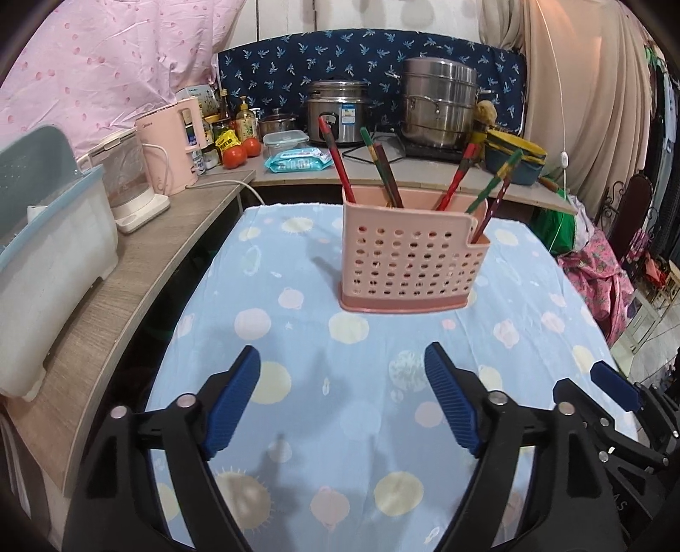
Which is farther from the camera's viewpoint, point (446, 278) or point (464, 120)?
point (464, 120)

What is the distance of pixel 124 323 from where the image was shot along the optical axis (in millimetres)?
255

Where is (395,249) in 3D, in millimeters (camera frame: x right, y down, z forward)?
(59, -28, 278)

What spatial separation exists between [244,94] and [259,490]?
1.399 meters

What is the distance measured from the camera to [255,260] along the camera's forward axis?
41.1cm

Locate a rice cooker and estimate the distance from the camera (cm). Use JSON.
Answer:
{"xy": [338, 111], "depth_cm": 77.7}

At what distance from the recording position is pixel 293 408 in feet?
0.788

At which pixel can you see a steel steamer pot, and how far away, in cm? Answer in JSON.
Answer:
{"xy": [440, 106], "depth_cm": 66.5}

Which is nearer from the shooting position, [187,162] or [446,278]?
[446,278]

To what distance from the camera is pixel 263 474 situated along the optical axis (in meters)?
0.185

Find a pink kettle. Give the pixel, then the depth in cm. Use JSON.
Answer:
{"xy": [172, 142], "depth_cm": 50.0}

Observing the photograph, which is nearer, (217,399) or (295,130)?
(217,399)

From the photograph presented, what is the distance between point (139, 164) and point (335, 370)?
644 mm

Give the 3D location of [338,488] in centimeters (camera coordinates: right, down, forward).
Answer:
(-0.2, 19.4, 17.9)

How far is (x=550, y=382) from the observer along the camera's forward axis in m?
0.237

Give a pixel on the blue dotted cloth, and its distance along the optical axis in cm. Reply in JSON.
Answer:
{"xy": [298, 340], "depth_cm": 30.2}

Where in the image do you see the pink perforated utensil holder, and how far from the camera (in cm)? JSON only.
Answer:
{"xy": [410, 255], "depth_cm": 28.7}

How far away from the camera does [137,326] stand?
0.894 feet

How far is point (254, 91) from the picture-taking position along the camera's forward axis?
3.185ft

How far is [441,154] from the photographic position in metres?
0.770

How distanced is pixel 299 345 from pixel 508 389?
0.853 ft

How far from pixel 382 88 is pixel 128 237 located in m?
1.113
